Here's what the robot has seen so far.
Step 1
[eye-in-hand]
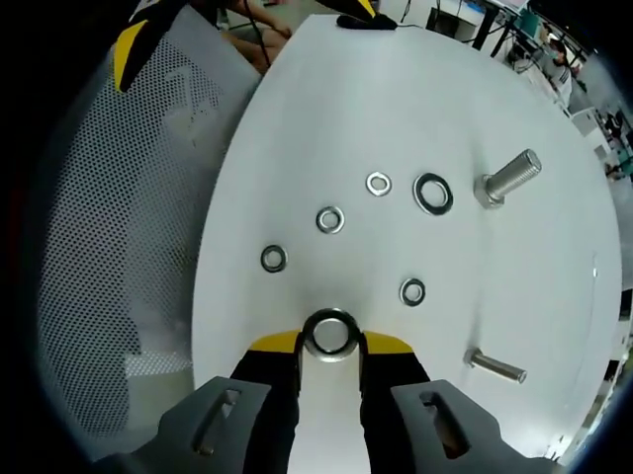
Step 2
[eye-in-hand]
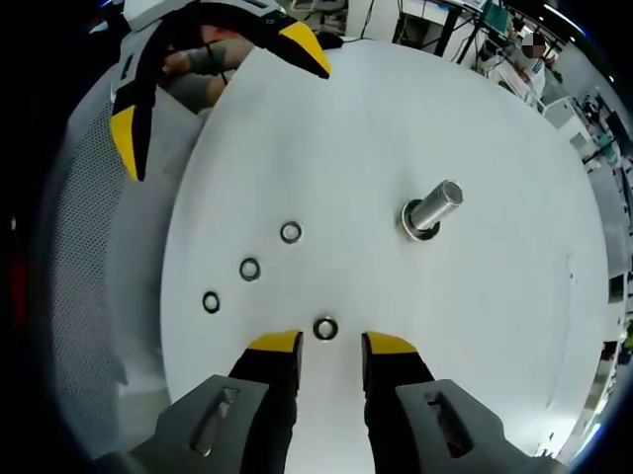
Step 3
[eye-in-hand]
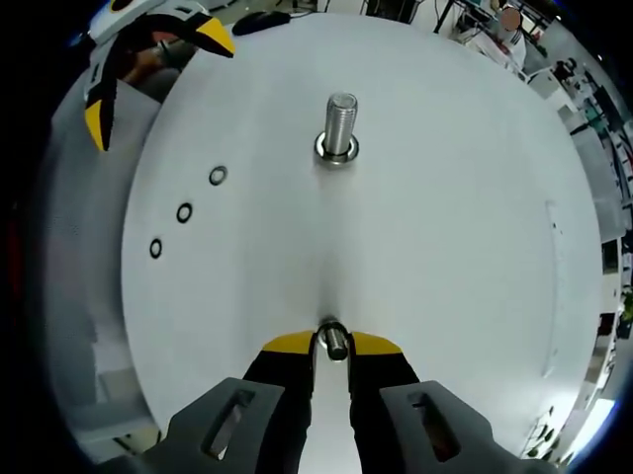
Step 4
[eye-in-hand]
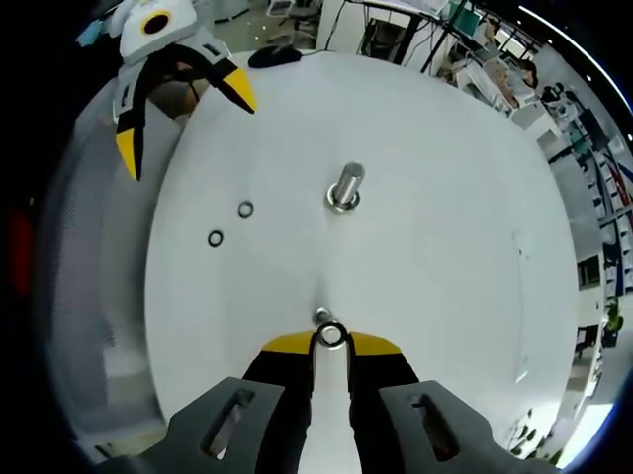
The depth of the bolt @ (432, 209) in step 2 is 12.4 centimetres.
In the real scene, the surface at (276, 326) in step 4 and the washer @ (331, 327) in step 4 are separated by 9.1 centimetres, point to point.
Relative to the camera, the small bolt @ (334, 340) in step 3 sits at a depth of 12.0 centimetres.
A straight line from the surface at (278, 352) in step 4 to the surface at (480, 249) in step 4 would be 30.2 centimetres long.
